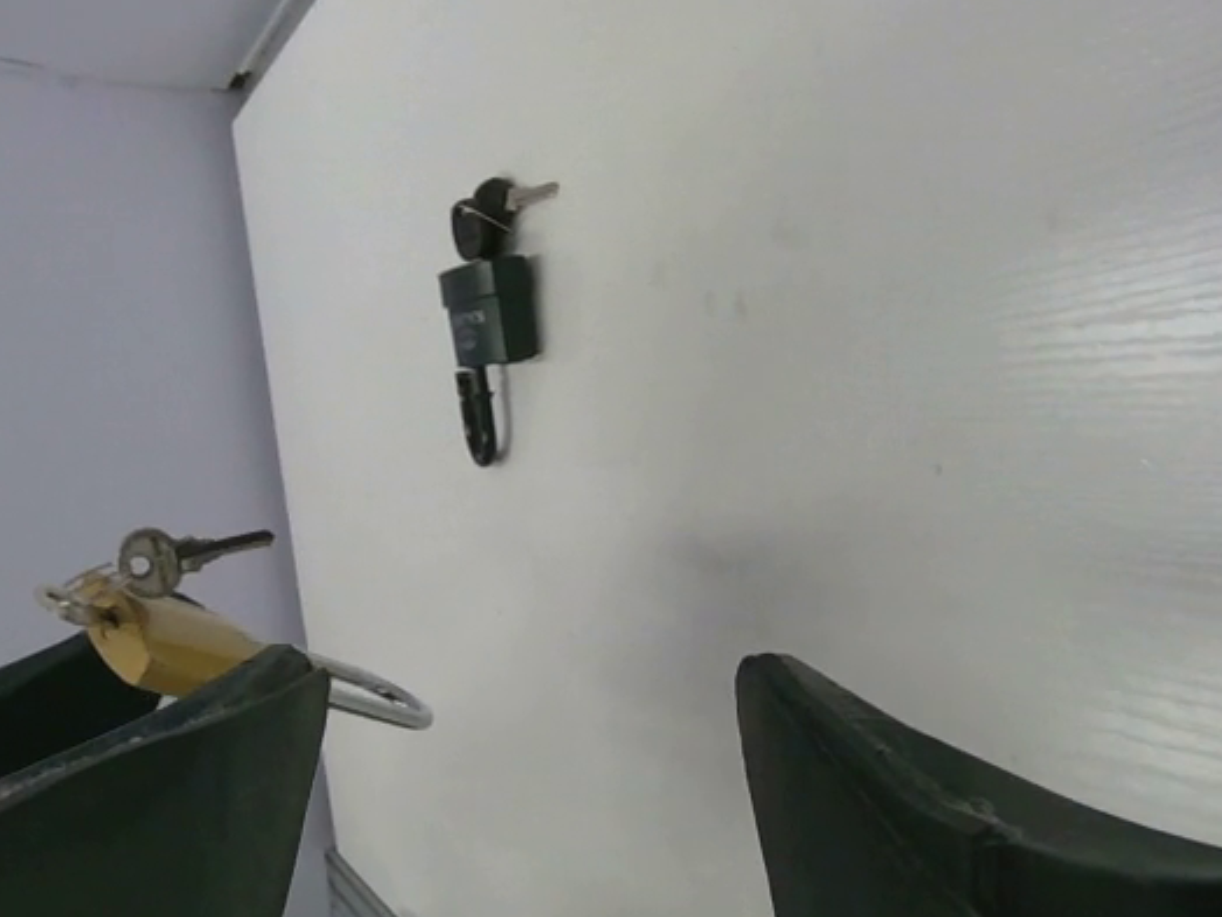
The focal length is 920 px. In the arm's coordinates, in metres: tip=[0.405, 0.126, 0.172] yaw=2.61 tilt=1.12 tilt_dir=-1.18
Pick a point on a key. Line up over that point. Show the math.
Key: pixel (155, 563)
Going straight down, the gripper lands at: (1083, 522)
Error right in the image ≈ -0.142 m
Error up in the image ≈ -0.019 m
Image right, in the arm's axes = (cos(yaw), sin(yaw)) = (cos(2.61), sin(2.61)) = (-0.862, 0.507)
Image up, in the arm's axes = (-sin(yaw), cos(yaw)) = (-0.507, -0.862)
Move = error right · image right + error up · image up = -0.142 · (-0.862, 0.507) + (-0.019) · (-0.507, -0.862) = (0.132, -0.056) m
Target = tip + move = (0.405, 0.126) + (0.132, -0.056) = (0.537, 0.070) m
Length of the move = √(0.132² + (-0.056)²) = 0.143 m
Lined up to begin with (within 0.02 m)? 0.143 ≥ 0.02, so no
